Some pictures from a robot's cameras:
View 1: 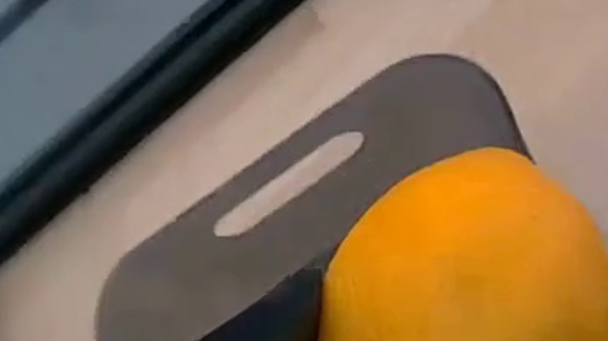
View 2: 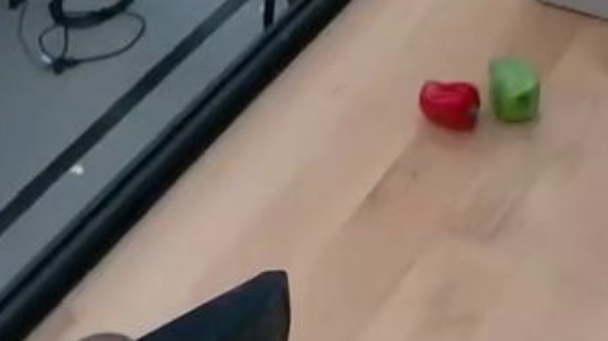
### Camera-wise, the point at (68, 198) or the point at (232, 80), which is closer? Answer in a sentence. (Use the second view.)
It's the point at (232, 80).

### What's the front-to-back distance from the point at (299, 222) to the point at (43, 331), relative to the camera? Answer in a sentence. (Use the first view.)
It's 76 millimetres farther away.

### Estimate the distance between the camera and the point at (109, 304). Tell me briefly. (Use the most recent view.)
Depth: 336 millimetres.

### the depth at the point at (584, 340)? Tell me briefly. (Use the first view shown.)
Maybe 74 millimetres.

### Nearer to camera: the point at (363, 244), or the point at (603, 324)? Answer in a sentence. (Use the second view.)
The point at (603, 324) is in front.

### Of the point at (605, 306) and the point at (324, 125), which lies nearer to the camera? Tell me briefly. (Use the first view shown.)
the point at (605, 306)

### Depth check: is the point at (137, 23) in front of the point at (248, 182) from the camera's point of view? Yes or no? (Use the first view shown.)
No

